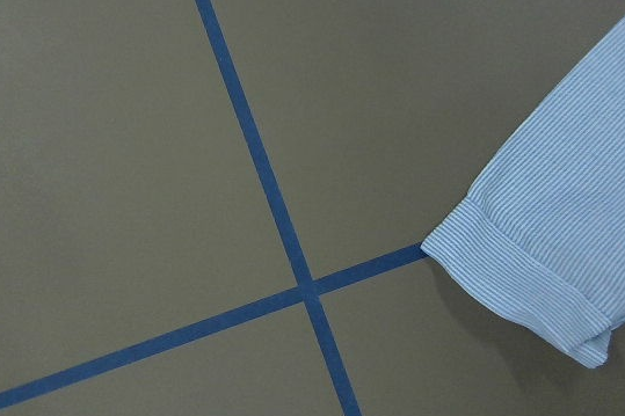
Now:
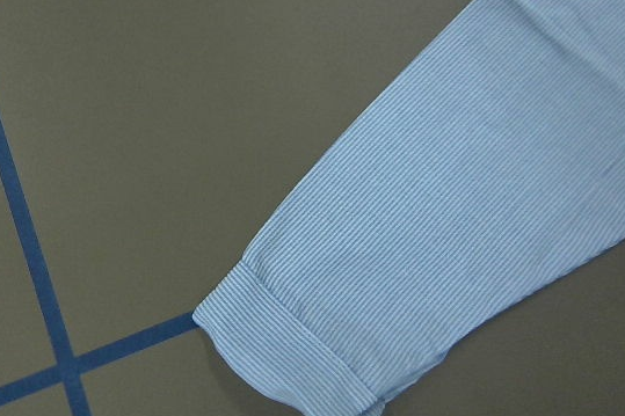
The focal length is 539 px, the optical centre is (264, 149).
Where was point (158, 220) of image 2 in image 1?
[384, 159]
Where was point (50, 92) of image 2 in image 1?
[278, 42]
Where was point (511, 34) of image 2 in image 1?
out of view
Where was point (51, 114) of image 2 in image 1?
[280, 62]
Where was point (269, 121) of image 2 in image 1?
[487, 66]
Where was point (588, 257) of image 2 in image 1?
out of view
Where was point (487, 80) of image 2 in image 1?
out of view
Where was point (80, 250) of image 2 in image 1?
[314, 185]
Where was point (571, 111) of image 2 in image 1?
out of view
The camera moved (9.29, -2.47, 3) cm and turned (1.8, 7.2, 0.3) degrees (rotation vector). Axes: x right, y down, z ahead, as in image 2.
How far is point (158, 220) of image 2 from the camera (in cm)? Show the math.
Match in image 1: (384, 159)
Lens distortion: small
Corrected for the turn = (384, 159) rotated by (-1.8, -7.2, -0.3) degrees = (315, 175)
Disparity in x = 315 - 158 = 157 px
Pixels from centre = 315 - 264 = 51 px
Depth = (focal length * move right - pixels from centre * move ahead) / disparity = (539 * 9.29 - 51 * 3) / 157 = (5007.31 - 153) / 157 = 4854.31 / 157 = 30.9 cm
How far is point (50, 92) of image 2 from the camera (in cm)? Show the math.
Match in image 1: (278, 42)
Lens distortion: small
Corrected for the turn = (278, 42) rotated by (-1.8, -7.2, -0.3) degrees = (210, 59)
Disparity in x = 210 - 50 = 160 px
Pixels from centre = 210 - 264 = -54 px
Depth = (focal length * move right - pixels from centre * move ahead) / disparity = (539 * 9.29 - (-54) * 3) / 160 = (5007.31 - (-162)) / 160 = 5169.31 / 160 = 32.3 cm
